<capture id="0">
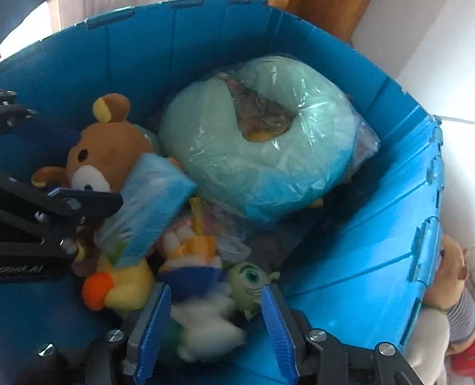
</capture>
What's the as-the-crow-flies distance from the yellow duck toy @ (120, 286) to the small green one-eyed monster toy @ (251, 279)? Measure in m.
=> approx. 0.16 m
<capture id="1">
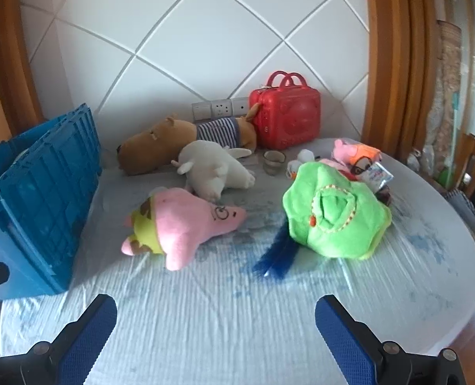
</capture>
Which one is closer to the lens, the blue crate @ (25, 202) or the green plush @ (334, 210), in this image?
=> the blue crate
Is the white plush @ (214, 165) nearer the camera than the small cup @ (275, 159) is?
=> yes
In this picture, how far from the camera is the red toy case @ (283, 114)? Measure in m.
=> approx. 0.82 m
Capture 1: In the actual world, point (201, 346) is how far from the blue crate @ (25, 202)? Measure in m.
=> approx. 0.39 m
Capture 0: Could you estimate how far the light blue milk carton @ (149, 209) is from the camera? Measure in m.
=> approx. 0.21 m
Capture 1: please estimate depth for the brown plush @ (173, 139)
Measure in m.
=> approx. 0.77 m
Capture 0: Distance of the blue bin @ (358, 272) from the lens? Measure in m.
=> approx. 0.17 m
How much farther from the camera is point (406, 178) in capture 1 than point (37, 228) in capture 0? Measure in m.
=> 0.69 m
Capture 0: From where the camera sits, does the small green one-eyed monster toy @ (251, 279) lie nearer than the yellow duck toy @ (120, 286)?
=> no
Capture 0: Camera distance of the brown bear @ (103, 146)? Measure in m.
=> approx. 0.22 m
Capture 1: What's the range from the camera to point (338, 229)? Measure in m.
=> approx. 0.45 m
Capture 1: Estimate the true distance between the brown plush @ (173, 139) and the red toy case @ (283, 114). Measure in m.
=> approx. 0.39 m
